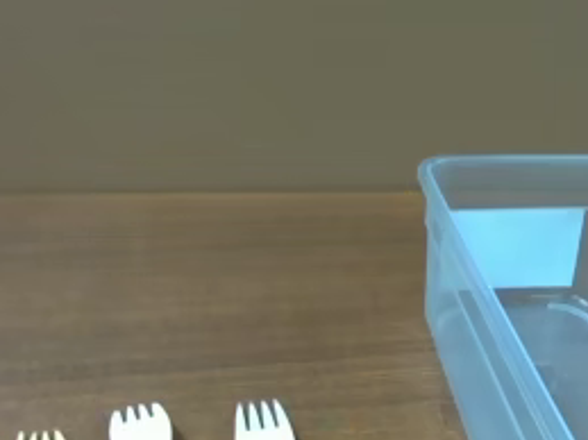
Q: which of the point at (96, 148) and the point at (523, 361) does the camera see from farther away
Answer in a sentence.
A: The point at (96, 148) is the more distant one.
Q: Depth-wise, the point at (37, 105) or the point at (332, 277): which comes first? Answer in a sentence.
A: That's the point at (332, 277).
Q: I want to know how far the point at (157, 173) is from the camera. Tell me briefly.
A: About 25.0 inches.
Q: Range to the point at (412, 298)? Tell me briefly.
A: Around 18.9 inches.
